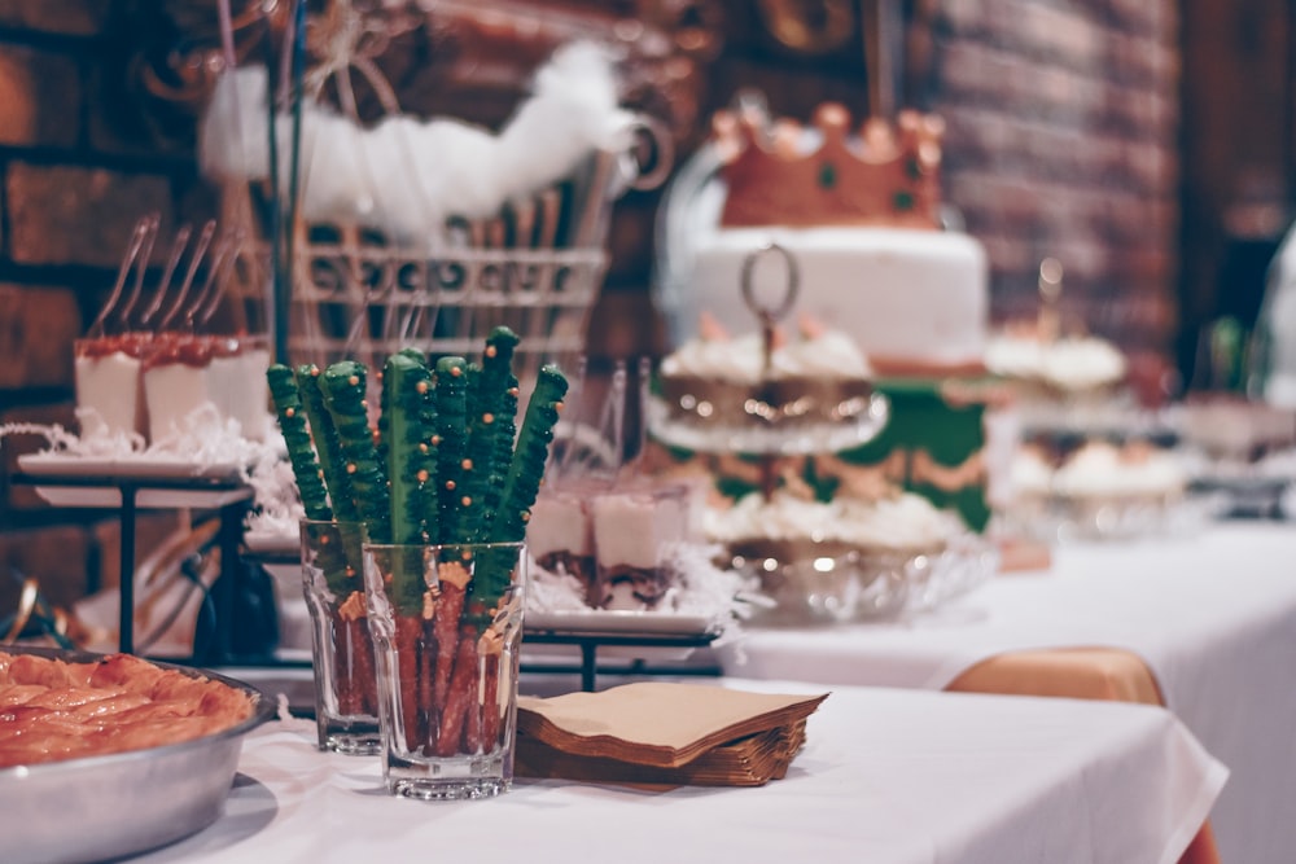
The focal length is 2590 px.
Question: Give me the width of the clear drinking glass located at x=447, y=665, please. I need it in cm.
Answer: 7.2 centimetres.

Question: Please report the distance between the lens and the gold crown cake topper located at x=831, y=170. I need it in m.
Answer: 2.302 metres.

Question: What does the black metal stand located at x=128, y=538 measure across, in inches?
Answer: 6.1 inches.

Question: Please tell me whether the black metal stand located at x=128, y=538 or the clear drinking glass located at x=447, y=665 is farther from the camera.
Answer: The black metal stand.

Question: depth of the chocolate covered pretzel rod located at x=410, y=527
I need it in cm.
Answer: 133.6 centimetres.

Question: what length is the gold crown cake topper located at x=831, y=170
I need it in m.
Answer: 0.194 metres.

